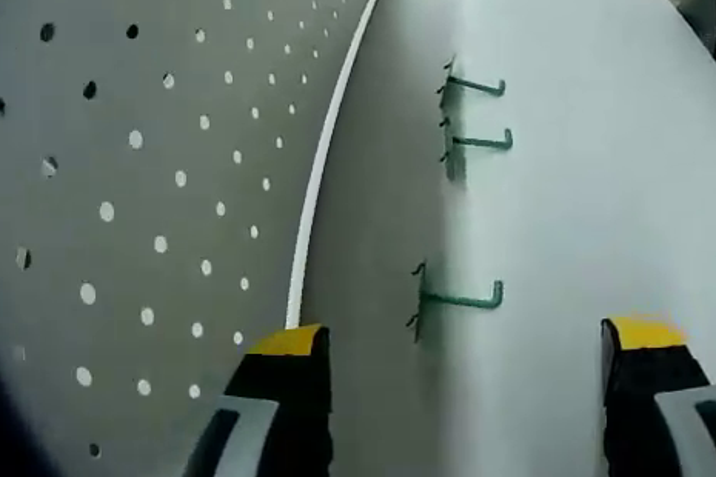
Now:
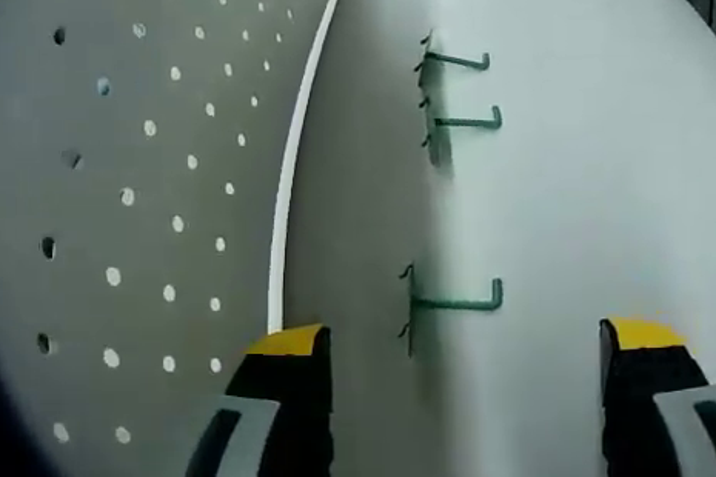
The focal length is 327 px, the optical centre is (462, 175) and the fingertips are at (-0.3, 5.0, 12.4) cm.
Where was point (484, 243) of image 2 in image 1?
[492, 249]
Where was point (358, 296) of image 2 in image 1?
[372, 290]
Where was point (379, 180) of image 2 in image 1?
[399, 190]
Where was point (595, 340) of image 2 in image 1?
[596, 340]
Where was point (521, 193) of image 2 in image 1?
[527, 206]
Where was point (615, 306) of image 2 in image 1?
[614, 309]
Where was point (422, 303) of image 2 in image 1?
[431, 298]
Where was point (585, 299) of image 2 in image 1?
[585, 302]
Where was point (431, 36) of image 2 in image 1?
[454, 61]
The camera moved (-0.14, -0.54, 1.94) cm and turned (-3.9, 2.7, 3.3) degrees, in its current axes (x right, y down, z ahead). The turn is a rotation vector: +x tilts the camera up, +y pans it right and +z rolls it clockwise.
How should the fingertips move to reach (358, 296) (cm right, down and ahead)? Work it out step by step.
Match in image 1: (372, 290)
Lens distortion: small
Without the rotation = (372, 290) rotated by (3.9, -2.7, -3.3) degrees = (363, 272)
Disparity in y = 272 - 296 = -24 px
Pixels from centre = 272 - 175 = 97 px
Depth = (focal length * move down - pixels from centre * move ahead) / disparity = (327 * (-0.54) - 97 * 1.94) / (-24) = (-176.58 - 188.18) / (-24) = -364.76 / (-24) = 15.2 cm
Right of the camera ~ -5.3 cm
Down from the camera ~ 6.1 cm
From the fingertips = (right, down, depth) - fingertips = (-5.3, 6.1, 15.2) - (-0.3, 5.0, 12.4) = (-5.0, 1.1, 2.8) cm
Between the fingers? no
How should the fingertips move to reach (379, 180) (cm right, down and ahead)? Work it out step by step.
Match in image 1: (399, 190)
Lens distortion: small
Without the rotation = (399, 190) rotated by (3.9, -2.7, -3.3) degrees = (383, 172)
Disparity in y = 172 - 180 = -8 px, too small to triangulate
Estimated depth ~ 17.3 cm
Right of the camera = (x - centre x) * depth / focal length = (379 - 462) * 17.3 / 327 = -4.4 cm
Down from the camera = (y - centre y) * depth / focal length = (180 - 175) * 17.3 / 327 = 0.3 cm
From the fingertips = (right, down, depth) - fingertips = (-4.4, 0.3, 17.3) - (-0.3, 5.0, 12.4) = (-4.1, -4.7, 4.9) cm
Between the fingers? no
